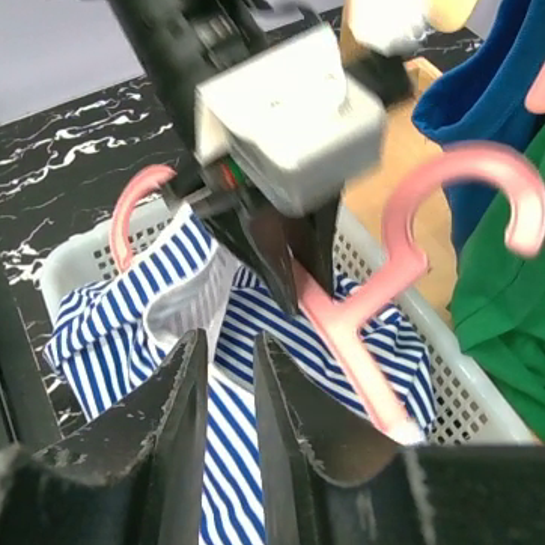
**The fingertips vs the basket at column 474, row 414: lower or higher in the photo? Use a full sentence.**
The fingertips are higher in the photo.

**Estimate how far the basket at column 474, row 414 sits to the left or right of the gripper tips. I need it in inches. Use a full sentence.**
To be in line with the basket at column 474, row 414, the fingertips should slide 7.1 in right.

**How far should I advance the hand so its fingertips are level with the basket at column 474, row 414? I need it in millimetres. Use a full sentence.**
Along the tool axis, the basket at column 474, row 414 sits beyond the tool tip by 112 mm.

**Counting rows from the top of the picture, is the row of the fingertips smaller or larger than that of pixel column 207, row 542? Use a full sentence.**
The row number is smaller for the fingertips.

